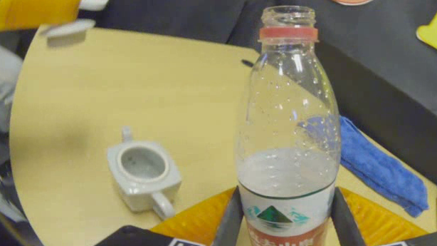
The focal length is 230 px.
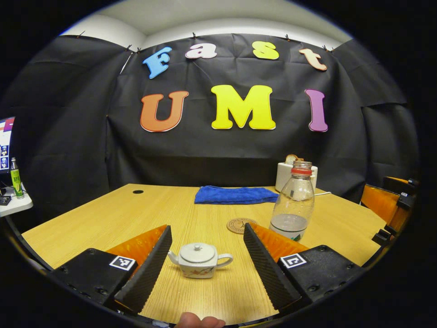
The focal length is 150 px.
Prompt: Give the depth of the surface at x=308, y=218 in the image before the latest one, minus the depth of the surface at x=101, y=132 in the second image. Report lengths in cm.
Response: -59.7 centimeters

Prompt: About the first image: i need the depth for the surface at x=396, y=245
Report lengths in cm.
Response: 5.7 centimeters

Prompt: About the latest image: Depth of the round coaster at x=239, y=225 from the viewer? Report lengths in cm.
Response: 35.1 centimeters

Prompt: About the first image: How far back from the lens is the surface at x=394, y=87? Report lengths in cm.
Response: 48.0 centimeters

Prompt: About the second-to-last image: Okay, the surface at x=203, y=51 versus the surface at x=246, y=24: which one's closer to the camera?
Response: The surface at x=203, y=51

